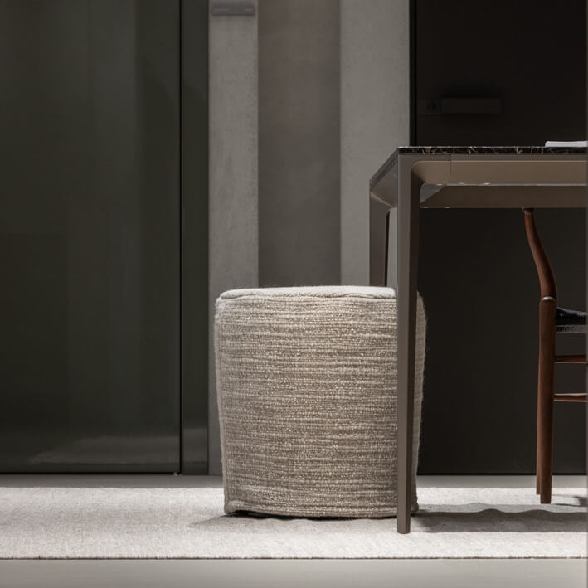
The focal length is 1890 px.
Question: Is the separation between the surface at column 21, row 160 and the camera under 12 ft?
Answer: No.

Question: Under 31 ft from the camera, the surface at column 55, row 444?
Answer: Yes.

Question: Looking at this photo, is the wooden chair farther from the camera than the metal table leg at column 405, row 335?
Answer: Yes.

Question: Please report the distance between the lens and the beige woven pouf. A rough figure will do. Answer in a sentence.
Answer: The depth of the beige woven pouf is 12 ft.

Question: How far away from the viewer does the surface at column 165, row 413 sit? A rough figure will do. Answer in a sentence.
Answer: The estimated depth of the surface at column 165, row 413 from the camera is 17 ft.

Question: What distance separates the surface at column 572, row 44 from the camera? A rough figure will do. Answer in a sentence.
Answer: The surface at column 572, row 44 has a depth from the camera of 16 ft.

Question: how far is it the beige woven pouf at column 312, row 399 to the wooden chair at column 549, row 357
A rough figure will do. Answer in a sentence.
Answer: Taking depth into account, the beige woven pouf at column 312, row 399 and the wooden chair at column 549, row 357 are 2 ft apart.

